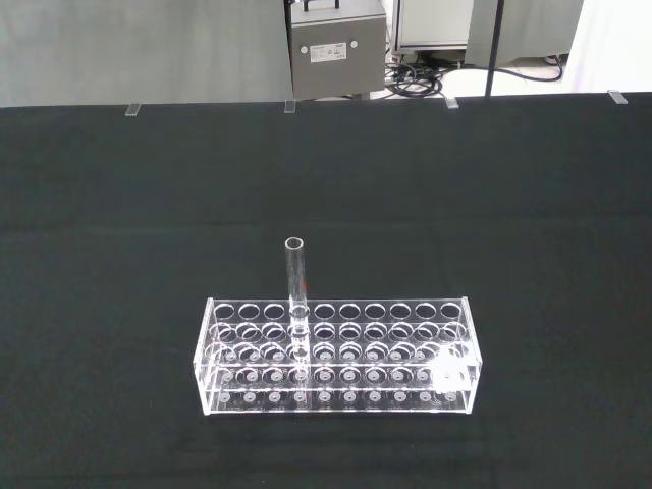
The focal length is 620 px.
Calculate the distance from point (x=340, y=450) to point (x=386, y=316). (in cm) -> Close to 12.9 cm.
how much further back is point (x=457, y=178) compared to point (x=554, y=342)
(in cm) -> Roughly 23.0 cm.
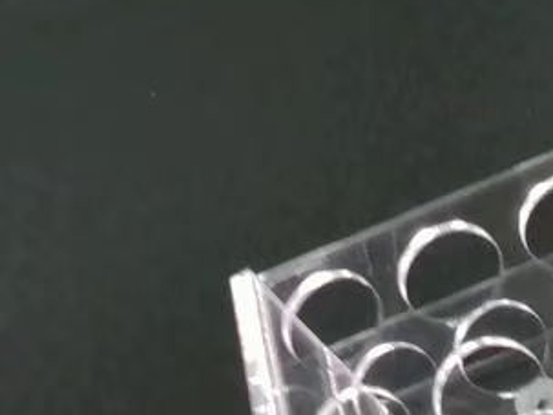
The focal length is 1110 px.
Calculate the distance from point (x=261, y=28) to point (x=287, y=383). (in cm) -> Close to 17.6 cm.
